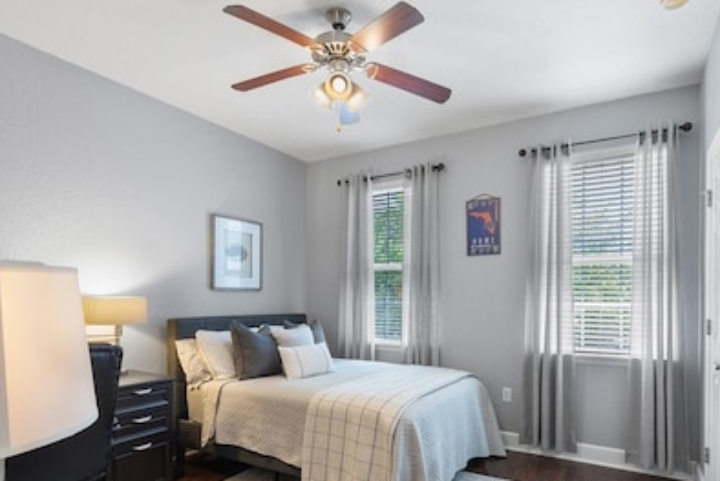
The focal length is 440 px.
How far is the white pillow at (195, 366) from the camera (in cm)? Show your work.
Endpoints: (184, 338), (199, 385)
Actual size ≈ 37.4 cm
Size in pixels = √((199 − 184)² + (385 − 338)²) = 49 px
Depth = focal length × actual size ÷ size in pixels = 440 × 37.4 ÷ 49 = 335.8 cm
